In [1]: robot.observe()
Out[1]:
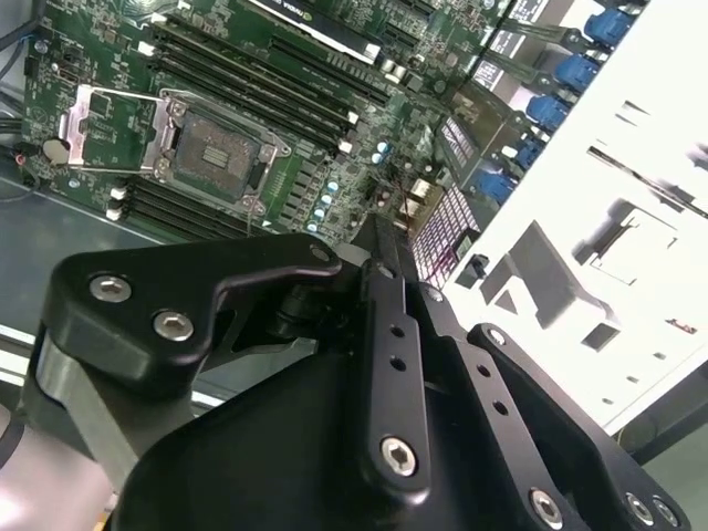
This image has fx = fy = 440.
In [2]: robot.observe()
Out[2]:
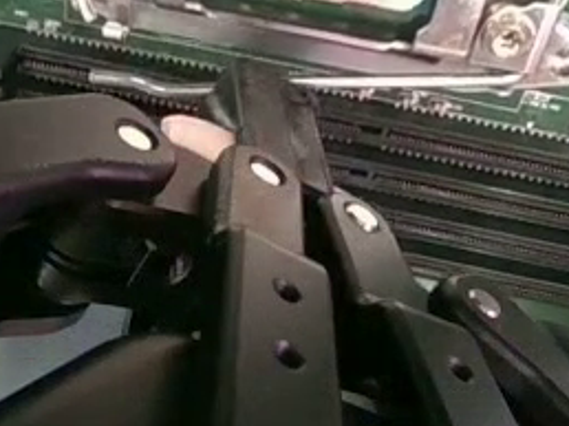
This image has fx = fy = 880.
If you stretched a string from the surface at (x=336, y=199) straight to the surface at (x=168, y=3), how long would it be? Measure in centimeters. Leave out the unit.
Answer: 5.1
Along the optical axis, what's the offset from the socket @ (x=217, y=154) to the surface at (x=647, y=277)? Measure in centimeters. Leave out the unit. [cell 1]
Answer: 6.8
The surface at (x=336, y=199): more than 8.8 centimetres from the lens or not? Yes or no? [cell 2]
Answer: yes
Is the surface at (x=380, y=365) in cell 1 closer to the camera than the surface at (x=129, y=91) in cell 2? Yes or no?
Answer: yes
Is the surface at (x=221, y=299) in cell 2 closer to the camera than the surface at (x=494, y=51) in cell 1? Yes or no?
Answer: yes
